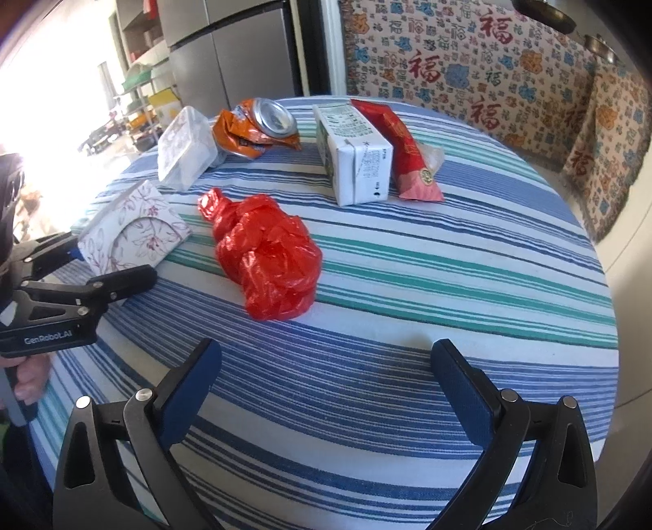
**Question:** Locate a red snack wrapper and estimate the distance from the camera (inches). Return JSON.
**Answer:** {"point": [408, 155], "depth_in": 7}

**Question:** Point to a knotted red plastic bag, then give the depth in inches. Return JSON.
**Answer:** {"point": [269, 261], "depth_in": 5}

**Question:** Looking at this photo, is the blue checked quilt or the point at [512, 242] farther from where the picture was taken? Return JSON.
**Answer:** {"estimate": null}

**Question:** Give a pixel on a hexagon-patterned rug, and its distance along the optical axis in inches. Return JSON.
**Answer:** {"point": null, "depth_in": null}

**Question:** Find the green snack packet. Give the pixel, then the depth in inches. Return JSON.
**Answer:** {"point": null, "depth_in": null}

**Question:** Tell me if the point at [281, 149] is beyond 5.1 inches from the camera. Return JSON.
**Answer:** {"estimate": true}

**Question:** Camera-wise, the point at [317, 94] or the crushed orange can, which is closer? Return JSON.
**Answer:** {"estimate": "crushed orange can"}

